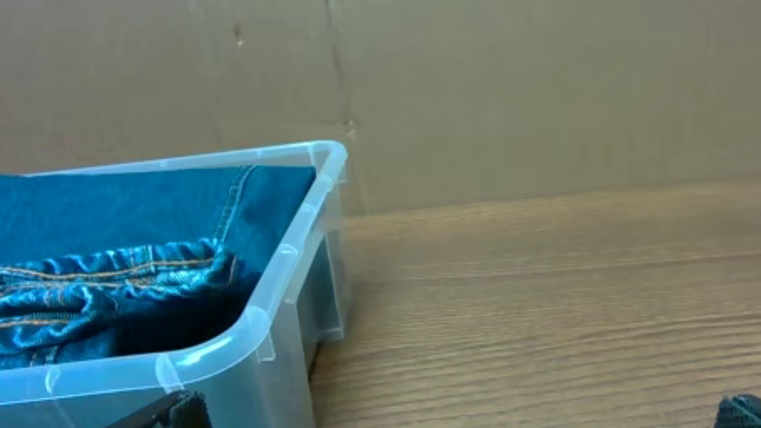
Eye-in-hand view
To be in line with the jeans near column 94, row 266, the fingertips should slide 18.5 centimetres left.
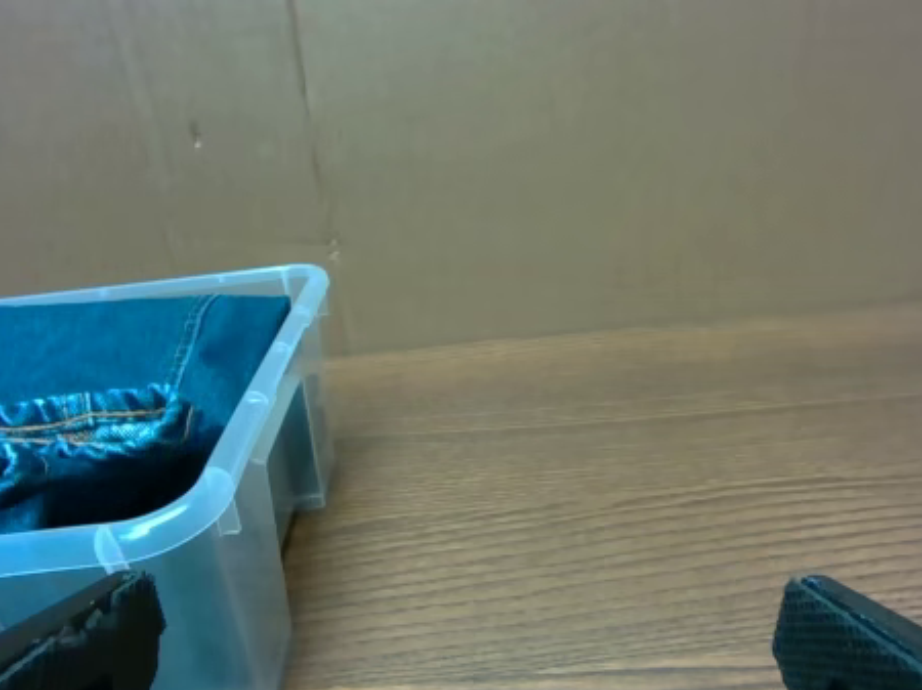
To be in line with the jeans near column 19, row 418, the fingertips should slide 18.6 centimetres left.
